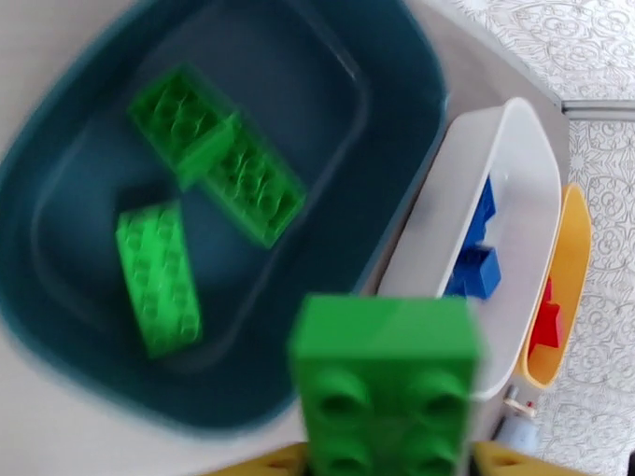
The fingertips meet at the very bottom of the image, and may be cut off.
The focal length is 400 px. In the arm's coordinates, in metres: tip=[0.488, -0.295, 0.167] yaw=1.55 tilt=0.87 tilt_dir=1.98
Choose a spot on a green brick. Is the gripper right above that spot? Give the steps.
Green brick: at (386, 392)
Spot straight below the gripper: (387, 468)
Gap right in the image ≈ -0.017 m
Gap up in the image ≈ 0.033 m
Image right, in the arm's axes = (cos(yaw), sin(yaw)) = (cos(1.55), sin(1.55)) = (0.021, 1.000)
Image up, in the arm's axes = (-sin(yaw), cos(yaw)) = (-1.000, 0.021)
Move = gap right × image right + gap up × image up = -0.017 × (0.021, 1.000) + 0.033 × (-1.000, 0.021) = (-0.033, -0.016) m
Goal = tip + move = (0.488, -0.295) + (-0.033, -0.016) = (0.455, -0.311) m
Distance to move = √((-0.033)² + (-0.016)²) = 0.037 m
Lined up (within 0.02 m)? 0.037 ≥ 0.02, so no
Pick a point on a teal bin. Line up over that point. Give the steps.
Teal bin: at (208, 411)
Spot straight below the gripper: (387, 468)
Gap right in the image ≈ -0.004 m
Gap up in the image ≈ -0.024 m, after correcting for the viewing angle (in raw pixels, the point is above the landing spot)
Image right, in the arm's axes = (cos(yaw), sin(yaw)) = (cos(1.55), sin(1.55)) = (0.021, 1.000)
Image up, in the arm's axes = (-sin(yaw), cos(yaw)) = (-1.000, 0.021)
Move = gap right × image right + gap up × image up = -0.004 × (0.021, 1.000) + (-0.024) × (-1.000, 0.021) = (0.024, -0.005) m
Goal = tip + move = (0.488, -0.295) + (0.024, -0.005) = (0.512, -0.300) m
Distance to move = √(0.024² + (-0.005)²) = 0.025 m
Lined up to begin with (within 0.02 m)? 0.025 ≥ 0.02, so no
